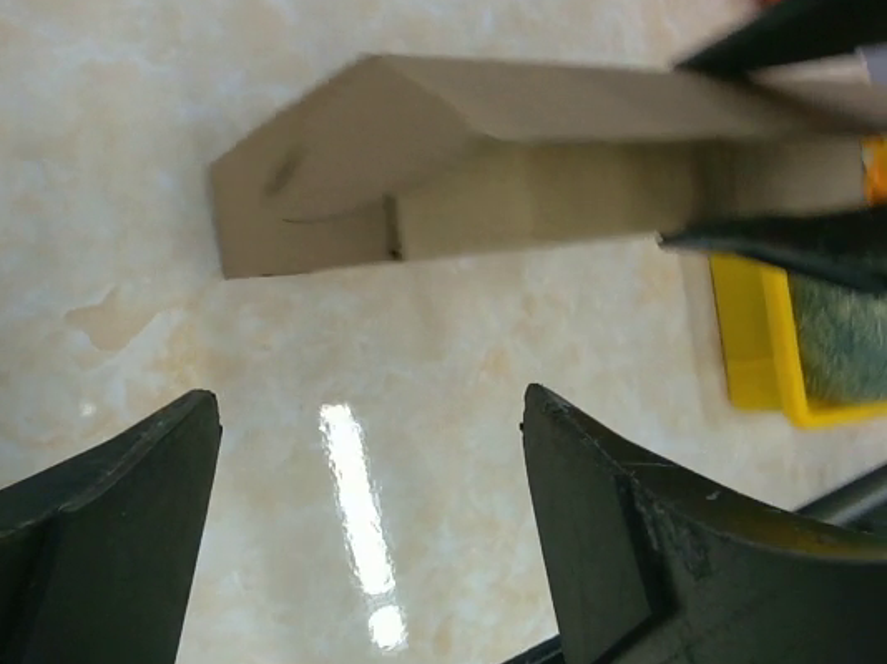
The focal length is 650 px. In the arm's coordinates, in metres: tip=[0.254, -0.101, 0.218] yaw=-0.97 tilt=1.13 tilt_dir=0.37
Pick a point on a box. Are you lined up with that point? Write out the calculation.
Box: at (489, 171)
Going straight down, the gripper lands at: (198, 434)
Error right in the image ≈ 0.050 m
Error up in the image ≈ 0.075 m
Image right, in the arm's axes = (cos(yaw), sin(yaw)) = (cos(-0.97), sin(-0.97)) = (0.565, -0.825)
Image up, in the arm's axes = (-sin(yaw), cos(yaw)) = (0.825, 0.565)
Move = error right × image right + error up × image up = 0.050 × (0.565, -0.825) + 0.075 × (0.825, 0.565) = (0.090, 0.001) m
New position = tip + move = (0.254, -0.101) + (0.090, 0.001) = (0.344, -0.100) m
Length of the move = √(0.090² + 0.001²) = 0.090 m
Lined up (within 0.02 m)? 0.090 ≥ 0.02, so no
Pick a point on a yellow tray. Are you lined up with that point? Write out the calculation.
Yellow tray: at (754, 337)
Going straight down, the gripper lands at: (198, 434)
Error right in the image ≈ 0.398 m
Error up in the image ≈ 0.074 m
Image right, in the arm's axes = (cos(yaw), sin(yaw)) = (cos(-0.97), sin(-0.97)) = (0.565, -0.825)
Image up, in the arm's axes = (-sin(yaw), cos(yaw)) = (0.825, 0.565)
Move = error right × image right + error up × image up = 0.398 × (0.565, -0.825) + 0.074 × (0.825, 0.565) = (0.286, -0.287) m
New position = tip + move = (0.254, -0.101) + (0.286, -0.287) = (0.540, -0.388) m
Length of the move = √(0.286² + (-0.287)²) = 0.405 m
Lined up (within 0.02 m)? 0.405 ≥ 0.02, so no
